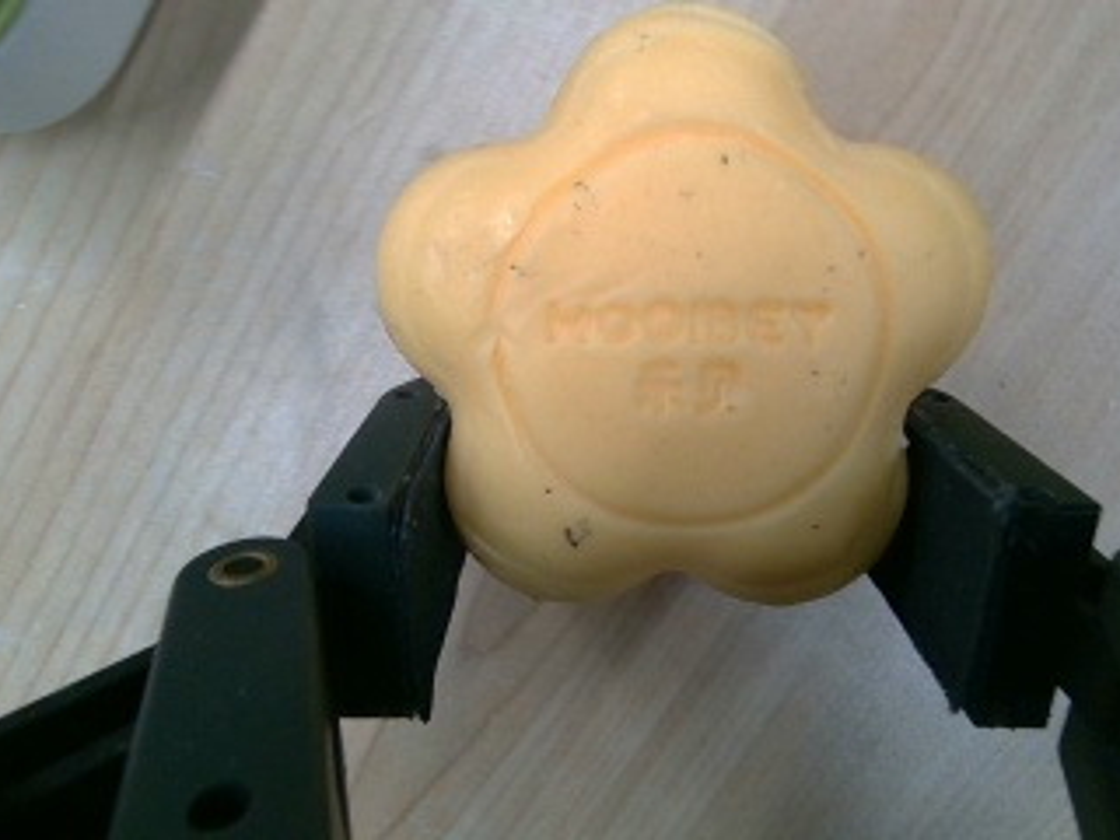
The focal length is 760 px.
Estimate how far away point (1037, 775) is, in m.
0.122
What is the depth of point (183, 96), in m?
0.120
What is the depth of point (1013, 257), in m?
0.114
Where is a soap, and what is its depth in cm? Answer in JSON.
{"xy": [684, 274], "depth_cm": 6.2}
